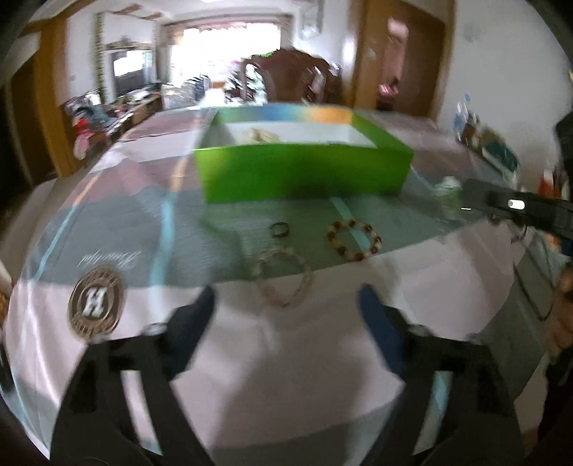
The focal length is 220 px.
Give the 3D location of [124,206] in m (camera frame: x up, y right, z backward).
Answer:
(0.029, -0.223, -0.242)

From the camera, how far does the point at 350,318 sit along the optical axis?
0.532 feet

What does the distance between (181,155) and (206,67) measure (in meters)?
5.775

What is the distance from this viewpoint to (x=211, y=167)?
22.1 cm

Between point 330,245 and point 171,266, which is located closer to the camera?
point 171,266

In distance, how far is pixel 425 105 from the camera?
7.411ft

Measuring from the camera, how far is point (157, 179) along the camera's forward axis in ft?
0.953

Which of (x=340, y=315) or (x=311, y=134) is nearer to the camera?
(x=340, y=315)

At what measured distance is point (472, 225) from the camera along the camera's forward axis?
0.268 m

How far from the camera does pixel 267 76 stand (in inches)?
34.38

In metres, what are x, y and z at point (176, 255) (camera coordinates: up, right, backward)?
(-0.027, -0.108, -0.194)

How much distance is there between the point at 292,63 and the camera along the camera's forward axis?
848 mm

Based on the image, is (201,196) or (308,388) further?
(201,196)

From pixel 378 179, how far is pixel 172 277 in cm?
27.4

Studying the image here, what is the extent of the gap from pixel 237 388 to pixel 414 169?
45.4cm

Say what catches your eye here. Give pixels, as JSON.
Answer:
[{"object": "small dark ring", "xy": [279, 229]}]

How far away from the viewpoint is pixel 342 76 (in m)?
2.028

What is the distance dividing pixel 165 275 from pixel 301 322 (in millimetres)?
127
